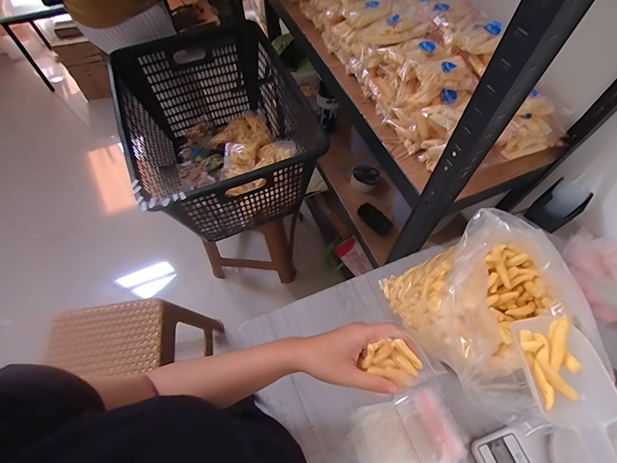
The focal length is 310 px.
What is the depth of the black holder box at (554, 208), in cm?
60.7
